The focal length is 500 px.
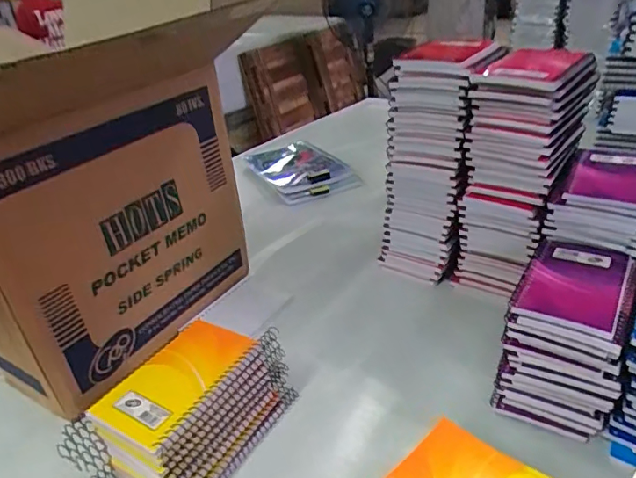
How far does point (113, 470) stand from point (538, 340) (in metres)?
0.396

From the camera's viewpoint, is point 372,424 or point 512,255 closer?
point 372,424

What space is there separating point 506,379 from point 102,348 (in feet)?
1.333

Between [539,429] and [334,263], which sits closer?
[539,429]

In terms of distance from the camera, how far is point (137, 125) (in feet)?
1.580

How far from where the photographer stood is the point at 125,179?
494 mm

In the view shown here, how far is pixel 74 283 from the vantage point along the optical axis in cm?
46.2

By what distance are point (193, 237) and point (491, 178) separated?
358 millimetres

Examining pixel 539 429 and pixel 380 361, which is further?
pixel 380 361

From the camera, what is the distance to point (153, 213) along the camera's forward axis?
0.551m

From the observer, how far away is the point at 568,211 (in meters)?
0.509

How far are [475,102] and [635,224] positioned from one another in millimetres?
198

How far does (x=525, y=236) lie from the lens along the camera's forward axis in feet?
1.861

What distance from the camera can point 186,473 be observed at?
0.403m

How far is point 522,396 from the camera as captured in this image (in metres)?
0.469

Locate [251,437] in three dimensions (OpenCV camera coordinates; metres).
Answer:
(-0.062, 0.187, 0.467)

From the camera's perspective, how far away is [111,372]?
1.751 ft

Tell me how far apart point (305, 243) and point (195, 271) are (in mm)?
228

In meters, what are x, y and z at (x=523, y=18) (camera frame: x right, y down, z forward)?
(0.433, -0.464, 1.047)

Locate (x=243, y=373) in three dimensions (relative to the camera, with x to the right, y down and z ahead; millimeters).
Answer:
(-67, 121, 445)

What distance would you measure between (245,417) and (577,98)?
46.5 centimetres

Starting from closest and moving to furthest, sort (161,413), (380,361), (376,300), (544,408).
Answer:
(161,413) → (544,408) → (380,361) → (376,300)

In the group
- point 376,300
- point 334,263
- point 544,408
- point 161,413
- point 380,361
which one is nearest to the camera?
point 161,413
